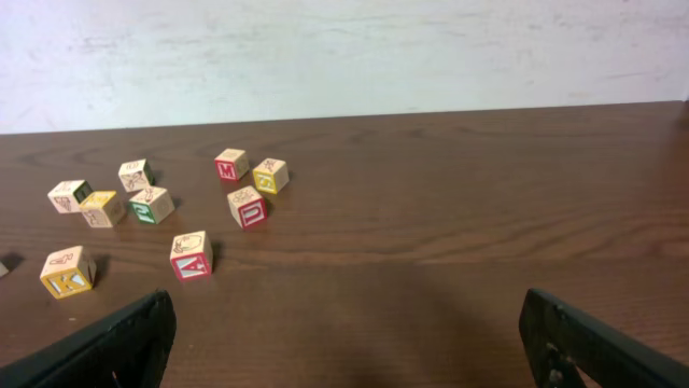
What is the Euclidean distance between the yellow-edged cube located at 270,176 and the green-marked cube located at 151,203, in cm? Tell me briefly. Answer: Best guess: 13 cm.
Is the plain yellow cube located at 101,208 nearer to the camera than the surface at 627,84, or the other way round? Tell me briefly. Answer: Should be the plain yellow cube located at 101,208.
Which is farther away in this picture, the surface at 573,267 or the yellow-edged cube located at 270,176? Answer in a sentence. Answer: The more distant is the yellow-edged cube located at 270,176.
Depth of the green-marked cube located at 151,203 minus depth of the surface at 356,317, in cm? Answer in a sentence. Answer: It's 10 cm deeper.
How far into the scene is the surface at 470,251, counting from the camera, in cm? Tell me briefly. Answer: Maybe 33 cm.
Please compute the straight-line distance between the surface at 648,244 and the plain yellow cube located at 101,208. Report lengths in cm. Answer in a sentence. Answer: I get 55 cm.
